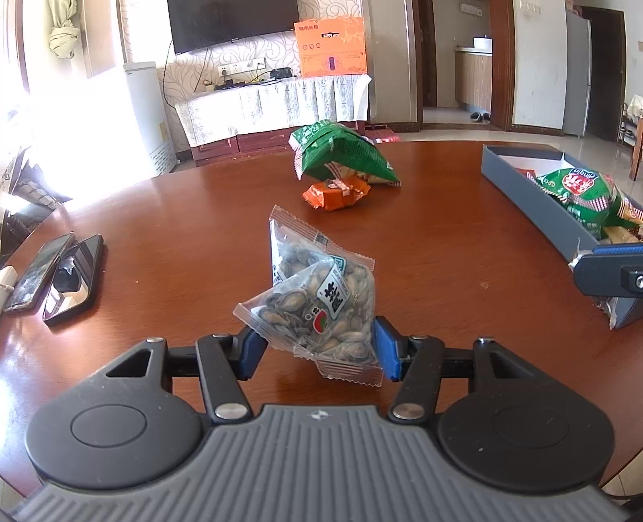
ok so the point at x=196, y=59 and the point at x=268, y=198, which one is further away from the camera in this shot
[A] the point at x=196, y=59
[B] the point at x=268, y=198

[A]

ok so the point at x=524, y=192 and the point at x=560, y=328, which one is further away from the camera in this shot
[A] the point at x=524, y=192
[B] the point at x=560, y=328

[A]

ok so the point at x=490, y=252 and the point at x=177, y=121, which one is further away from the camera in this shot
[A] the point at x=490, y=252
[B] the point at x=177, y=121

[B]

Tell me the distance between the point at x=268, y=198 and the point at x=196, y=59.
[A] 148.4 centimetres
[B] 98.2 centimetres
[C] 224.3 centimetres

[C]

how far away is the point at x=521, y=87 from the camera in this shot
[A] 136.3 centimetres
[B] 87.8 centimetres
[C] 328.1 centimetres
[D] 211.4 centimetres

[D]

